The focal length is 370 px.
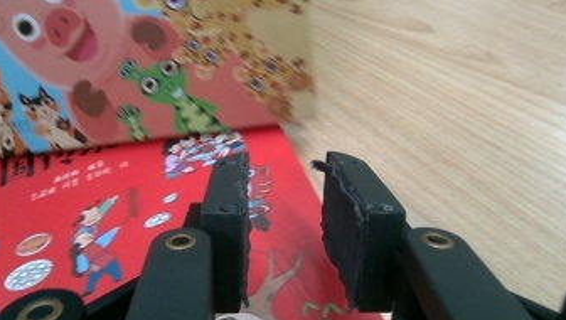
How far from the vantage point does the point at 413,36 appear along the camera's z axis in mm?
201

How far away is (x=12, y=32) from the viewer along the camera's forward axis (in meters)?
0.14

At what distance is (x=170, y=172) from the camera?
14.8 cm

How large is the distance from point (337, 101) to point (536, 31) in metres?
0.11

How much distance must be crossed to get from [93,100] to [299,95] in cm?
8.7

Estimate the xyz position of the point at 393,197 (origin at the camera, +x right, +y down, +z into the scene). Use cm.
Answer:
(2.3, 0.8, 7.8)

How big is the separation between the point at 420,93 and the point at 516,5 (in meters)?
0.09

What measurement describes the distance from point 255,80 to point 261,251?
0.07m

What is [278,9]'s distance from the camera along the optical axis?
5.65 inches

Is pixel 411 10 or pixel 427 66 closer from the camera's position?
pixel 427 66

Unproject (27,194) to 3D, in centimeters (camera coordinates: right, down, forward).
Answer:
(-10.8, 1.5, 14.6)

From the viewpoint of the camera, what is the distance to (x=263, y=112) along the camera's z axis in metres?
0.16

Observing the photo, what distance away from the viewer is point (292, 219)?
0.13 m

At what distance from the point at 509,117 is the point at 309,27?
9.6 cm

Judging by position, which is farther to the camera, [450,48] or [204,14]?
[450,48]

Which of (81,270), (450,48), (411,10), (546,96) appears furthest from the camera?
(411,10)

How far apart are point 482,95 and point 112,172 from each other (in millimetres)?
169

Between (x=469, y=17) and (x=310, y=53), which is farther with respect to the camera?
(x=469, y=17)

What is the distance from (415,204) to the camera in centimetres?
14.5

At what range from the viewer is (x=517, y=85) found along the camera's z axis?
0.17 meters

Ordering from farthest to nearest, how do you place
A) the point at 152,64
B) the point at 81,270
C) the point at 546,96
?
the point at 546,96
the point at 152,64
the point at 81,270

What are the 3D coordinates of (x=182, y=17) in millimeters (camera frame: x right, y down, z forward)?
(-39, -56, 140)

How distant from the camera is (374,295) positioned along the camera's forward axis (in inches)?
3.14
